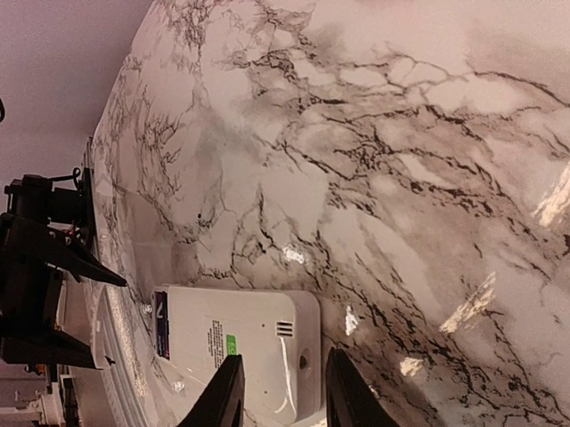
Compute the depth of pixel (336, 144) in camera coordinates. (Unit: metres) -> Looks like 0.122 m.
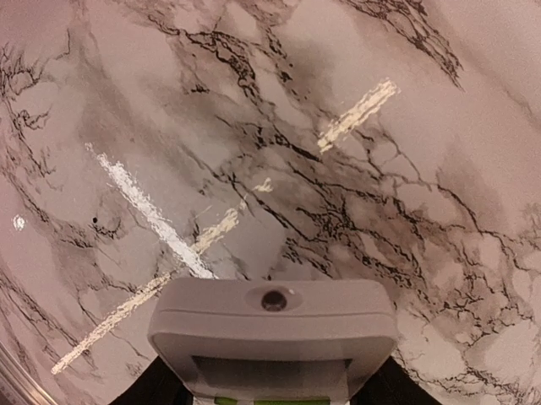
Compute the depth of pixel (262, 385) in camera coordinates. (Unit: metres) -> Looks like 0.067 m.
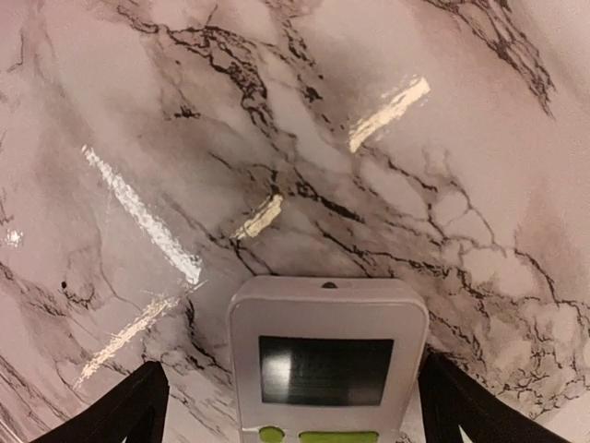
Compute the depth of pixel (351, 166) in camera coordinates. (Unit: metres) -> Looks like 0.085 m.
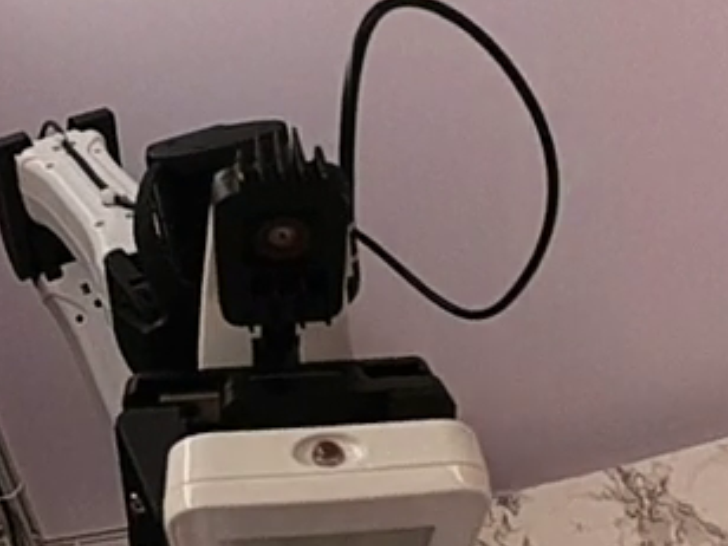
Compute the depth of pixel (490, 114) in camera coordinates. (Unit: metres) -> Looks like 0.759 m.
